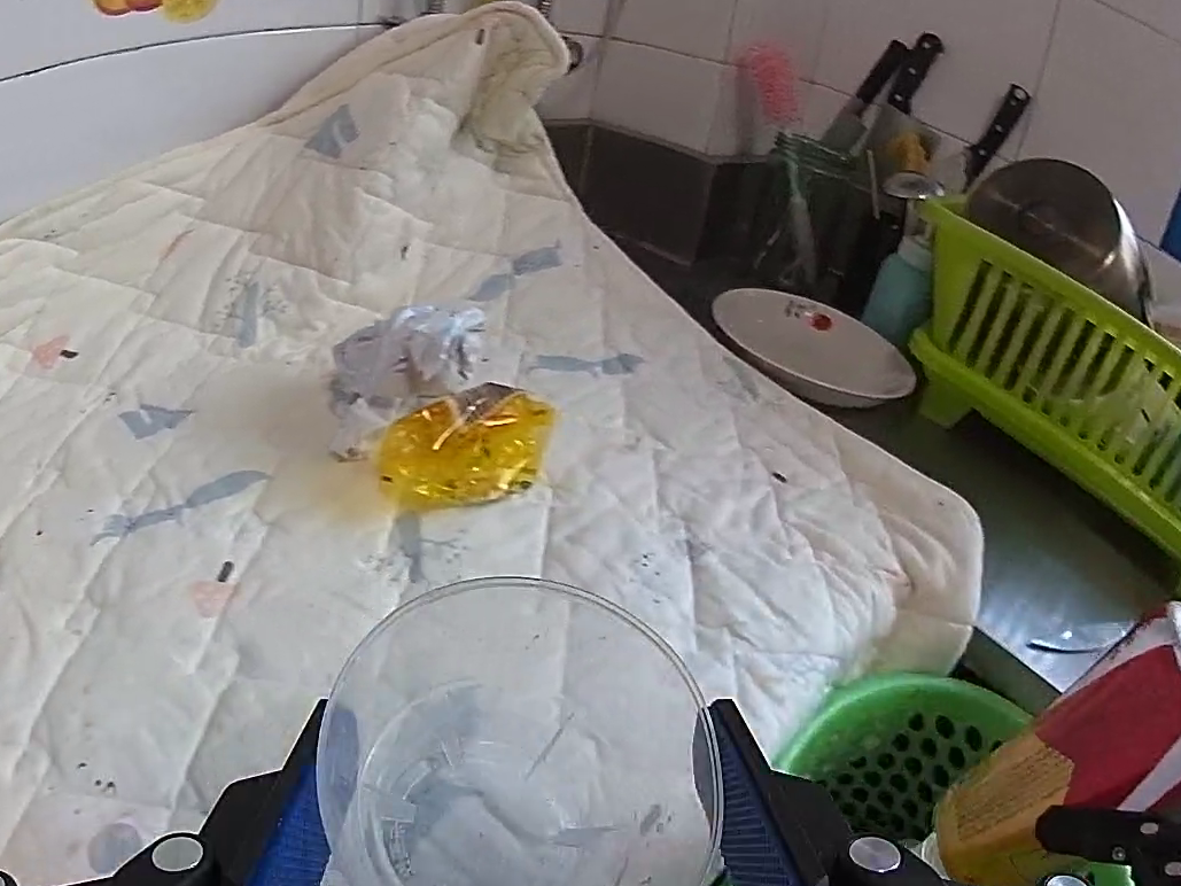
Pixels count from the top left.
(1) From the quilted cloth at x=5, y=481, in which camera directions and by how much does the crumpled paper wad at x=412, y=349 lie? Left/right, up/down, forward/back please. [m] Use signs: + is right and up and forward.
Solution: [0.249, 0.063, 0.017]
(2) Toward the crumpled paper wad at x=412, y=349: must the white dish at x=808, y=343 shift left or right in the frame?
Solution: left
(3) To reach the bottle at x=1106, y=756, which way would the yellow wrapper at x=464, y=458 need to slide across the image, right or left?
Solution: right
